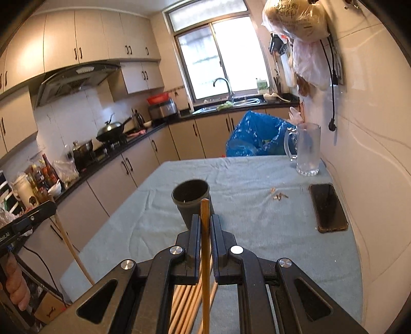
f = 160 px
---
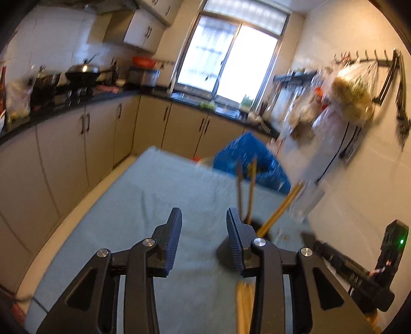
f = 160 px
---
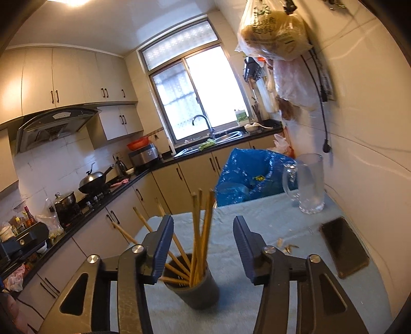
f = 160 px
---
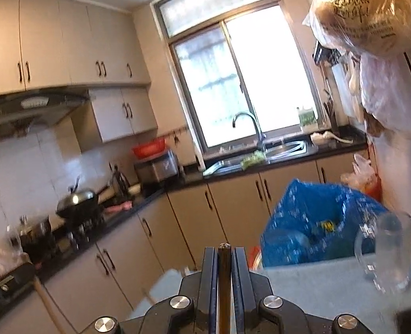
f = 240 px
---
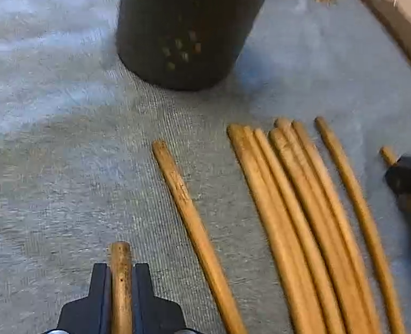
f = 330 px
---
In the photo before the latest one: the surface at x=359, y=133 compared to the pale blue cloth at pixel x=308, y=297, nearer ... the pale blue cloth at pixel x=308, y=297
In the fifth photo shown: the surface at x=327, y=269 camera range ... 15.3cm
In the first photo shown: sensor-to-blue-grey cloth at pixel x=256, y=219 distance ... 34.0cm
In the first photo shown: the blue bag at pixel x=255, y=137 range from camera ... 81.4cm
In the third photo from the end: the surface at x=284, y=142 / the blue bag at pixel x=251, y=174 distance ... 50.6cm
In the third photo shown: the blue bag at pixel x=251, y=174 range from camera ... 78.7cm
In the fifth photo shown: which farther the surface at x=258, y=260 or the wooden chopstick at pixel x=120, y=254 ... the surface at x=258, y=260
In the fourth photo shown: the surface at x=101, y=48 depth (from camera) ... 168.0cm
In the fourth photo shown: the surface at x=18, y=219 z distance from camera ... 119.0cm
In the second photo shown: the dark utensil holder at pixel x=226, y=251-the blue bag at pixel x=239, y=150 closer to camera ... the dark utensil holder
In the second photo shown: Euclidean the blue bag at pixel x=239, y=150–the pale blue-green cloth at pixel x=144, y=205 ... 60.1cm
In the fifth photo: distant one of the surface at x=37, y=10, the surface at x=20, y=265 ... the surface at x=37, y=10
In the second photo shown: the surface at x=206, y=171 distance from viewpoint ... 58.8cm
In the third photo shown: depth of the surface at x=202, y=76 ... 177.1cm
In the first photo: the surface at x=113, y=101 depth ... 155.3cm
